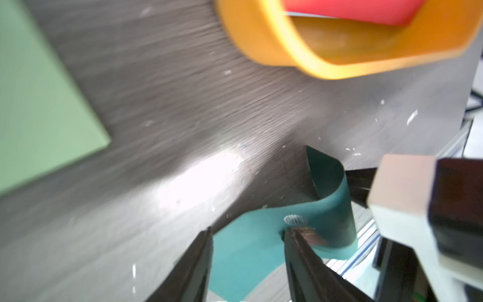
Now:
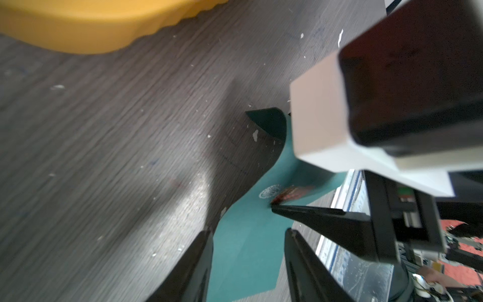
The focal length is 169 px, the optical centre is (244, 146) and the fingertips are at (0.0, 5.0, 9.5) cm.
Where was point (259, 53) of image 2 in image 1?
[345, 102]
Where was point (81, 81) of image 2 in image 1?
[239, 73]
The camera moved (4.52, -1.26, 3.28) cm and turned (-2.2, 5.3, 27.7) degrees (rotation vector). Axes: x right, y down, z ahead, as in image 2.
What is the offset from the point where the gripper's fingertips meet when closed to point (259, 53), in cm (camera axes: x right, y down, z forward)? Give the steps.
Same point in image 1: (345, 102)
Lens distortion: small
With the camera's turn undone = (345, 102) rotated by (2.2, -5.3, -27.7) degrees = (295, 60)
Shift in x = 295 - 259 = 36 px
Pixels from centre = 295 - 244 = 51 px
Depth = (focal length × move right - pixels from centre × move ahead) / shift = (169 × 4.52 - 51 × 3.28) / 36 = (763.88 - 167.28) / 36 = 596.6 / 36 = 16.6 cm
Right of the camera ≈ 1.5 cm
Down from the camera ≈ -8.5 cm
Offset = (right, down, depth) - fingertips = (1.5, -8.5, 16.6) - (0.0, 5.0, 9.5) = (1.5, -13.5, 7.1) cm
Between the fingers? no
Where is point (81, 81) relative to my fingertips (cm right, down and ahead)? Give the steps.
Same point in image 1: (239, 73)
Lens distortion: small
With the camera's turn undone = (239, 73) rotated by (2.2, -5.3, -27.7) degrees = (187, 79)
Shift in x = 187 - 81 = 106 px
Pixels from centre = 187 - 244 = -57 px
Depth = (focal length × move right - pixels from centre × move ahead) / shift = (169 × 4.52 - (-57) × 3.28) / 106 = (763.88 - (-186.96)) / 106 = 950.84 / 106 = 9.0 cm
Right of the camera ≈ -8.7 cm
Down from the camera ≈ -3.2 cm
Offset = (right, down, depth) - fingertips = (-8.7, -3.2, 9.0) - (0.0, 5.0, 9.5) = (-8.7, -8.2, -0.5) cm
Between the fingers? no
